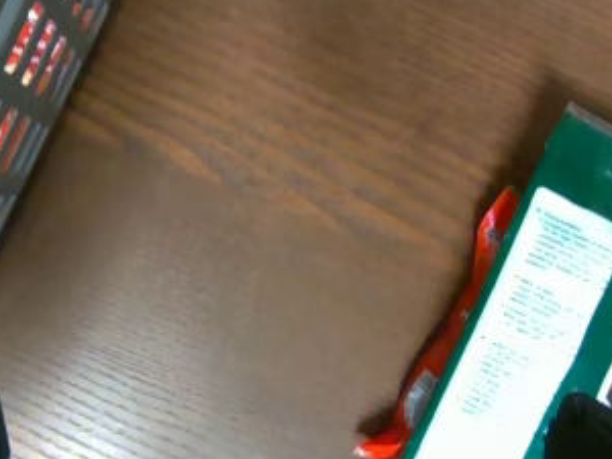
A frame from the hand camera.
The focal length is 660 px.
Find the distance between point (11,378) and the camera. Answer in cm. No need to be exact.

That's 36 cm.

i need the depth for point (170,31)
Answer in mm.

It's about 365 mm away.

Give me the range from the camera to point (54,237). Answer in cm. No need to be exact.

That's 36 cm.

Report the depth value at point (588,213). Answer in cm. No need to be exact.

About 34 cm.

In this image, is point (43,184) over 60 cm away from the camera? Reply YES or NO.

NO

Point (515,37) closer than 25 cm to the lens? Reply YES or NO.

NO

